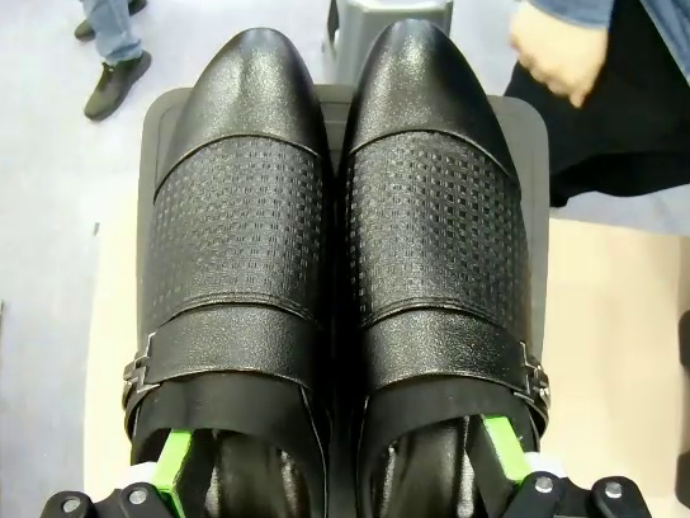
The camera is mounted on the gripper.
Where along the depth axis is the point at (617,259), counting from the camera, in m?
0.336
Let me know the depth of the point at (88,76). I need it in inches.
54.2
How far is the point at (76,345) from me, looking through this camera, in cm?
115.4
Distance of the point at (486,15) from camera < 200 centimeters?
Yep.
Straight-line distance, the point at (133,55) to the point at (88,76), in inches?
9.6
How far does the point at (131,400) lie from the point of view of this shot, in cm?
12.5
